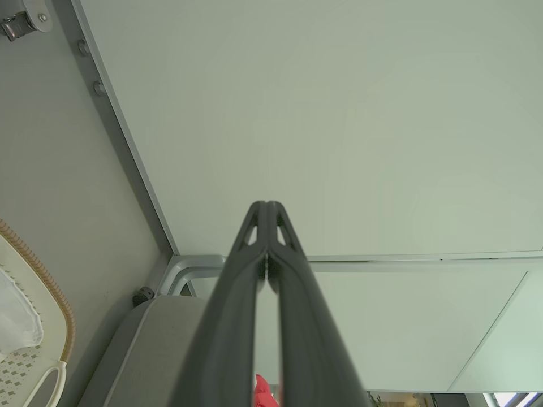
Operator: Can you estimate how far the point at column 482, row 342 is from the point at column 431, row 380 in cm? Reply in plain English.
Robot: The distance is about 35.5 cm.
Operator: So how far away from us is the point at column 53, row 367 in this picture in cm? Reply in plain English.
Robot: Estimated at 39.6 cm.
Operator: Does the point at column 376, row 310 fall at a range of less than 240 cm from the camera? (yes/no)
Robot: yes
